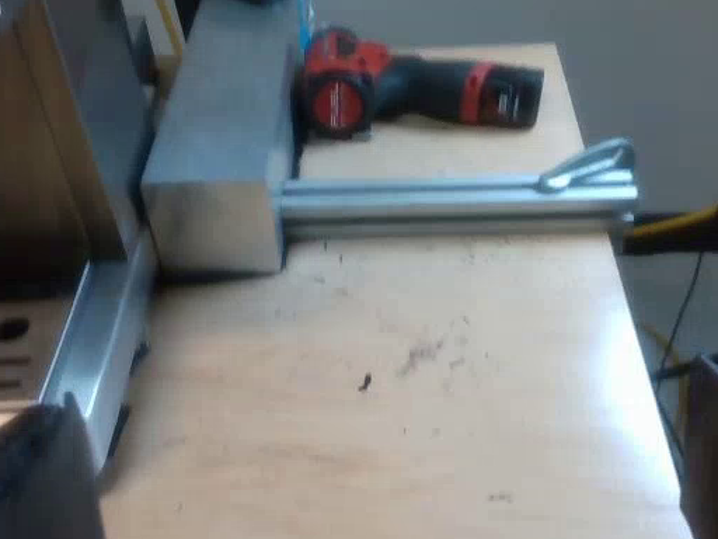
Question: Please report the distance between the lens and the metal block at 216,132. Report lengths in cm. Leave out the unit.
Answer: 57.3

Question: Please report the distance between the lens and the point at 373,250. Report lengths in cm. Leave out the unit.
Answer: 59.8

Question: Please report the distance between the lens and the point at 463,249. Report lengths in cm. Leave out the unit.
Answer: 59.4

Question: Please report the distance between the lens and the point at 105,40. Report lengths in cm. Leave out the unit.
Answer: 51.4

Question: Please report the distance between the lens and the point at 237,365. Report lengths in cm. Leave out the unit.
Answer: 52.5

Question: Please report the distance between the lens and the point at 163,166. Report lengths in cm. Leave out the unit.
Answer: 54.4

